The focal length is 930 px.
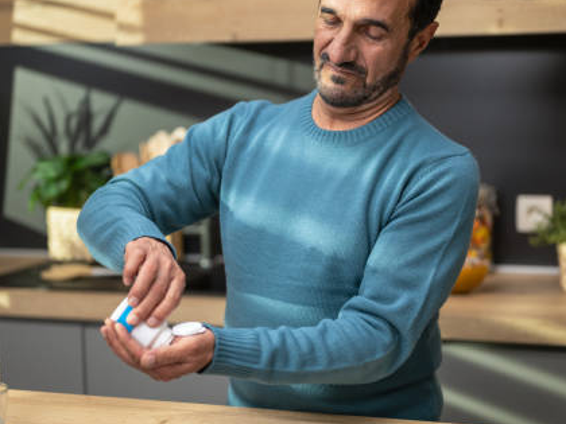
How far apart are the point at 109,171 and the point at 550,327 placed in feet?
5.26

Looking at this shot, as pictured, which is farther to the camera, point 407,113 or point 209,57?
point 209,57

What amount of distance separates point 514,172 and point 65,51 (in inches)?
62.4

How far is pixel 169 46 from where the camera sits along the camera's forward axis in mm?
3109

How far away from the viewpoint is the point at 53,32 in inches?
117

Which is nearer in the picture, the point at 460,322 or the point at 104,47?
the point at 460,322

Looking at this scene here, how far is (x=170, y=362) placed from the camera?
117 centimetres

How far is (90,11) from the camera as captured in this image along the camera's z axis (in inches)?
117

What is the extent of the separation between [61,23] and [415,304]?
6.53 feet

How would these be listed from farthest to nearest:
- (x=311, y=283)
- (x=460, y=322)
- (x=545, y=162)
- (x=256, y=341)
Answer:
1. (x=545, y=162)
2. (x=460, y=322)
3. (x=311, y=283)
4. (x=256, y=341)

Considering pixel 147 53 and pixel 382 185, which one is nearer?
pixel 382 185

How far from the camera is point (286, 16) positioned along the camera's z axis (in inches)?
102

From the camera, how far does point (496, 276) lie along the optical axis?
277 centimetres

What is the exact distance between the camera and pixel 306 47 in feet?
9.72

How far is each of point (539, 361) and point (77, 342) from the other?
4.03 feet

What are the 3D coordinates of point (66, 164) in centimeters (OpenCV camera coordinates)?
(-71, -15, 304)

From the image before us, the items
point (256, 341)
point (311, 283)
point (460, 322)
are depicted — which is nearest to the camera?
point (256, 341)

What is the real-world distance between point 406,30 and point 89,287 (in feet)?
4.79

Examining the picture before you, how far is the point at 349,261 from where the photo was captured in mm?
1474

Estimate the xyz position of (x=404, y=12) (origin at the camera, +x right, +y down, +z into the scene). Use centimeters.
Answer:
(19, -31, 144)

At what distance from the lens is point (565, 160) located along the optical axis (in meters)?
2.76

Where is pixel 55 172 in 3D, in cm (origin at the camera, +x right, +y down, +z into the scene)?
(-74, -13, 301)

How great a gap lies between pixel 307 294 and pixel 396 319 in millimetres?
206
